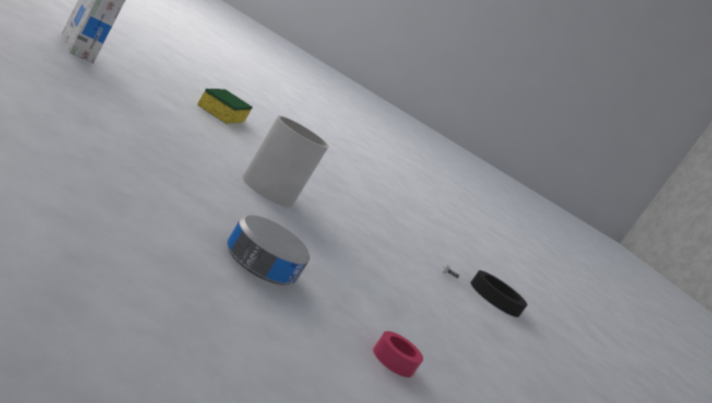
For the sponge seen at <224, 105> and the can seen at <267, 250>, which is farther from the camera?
The sponge

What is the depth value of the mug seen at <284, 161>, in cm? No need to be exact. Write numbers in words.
Ninety centimetres

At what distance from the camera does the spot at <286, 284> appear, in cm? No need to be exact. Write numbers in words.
Sixty-eight centimetres

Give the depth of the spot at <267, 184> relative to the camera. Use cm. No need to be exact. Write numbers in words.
Ninety-one centimetres

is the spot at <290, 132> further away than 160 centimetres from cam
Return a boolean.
False

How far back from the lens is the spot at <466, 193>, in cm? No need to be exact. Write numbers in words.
Two hundred twenty-eight centimetres

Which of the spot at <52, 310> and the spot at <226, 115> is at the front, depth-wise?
The spot at <52, 310>

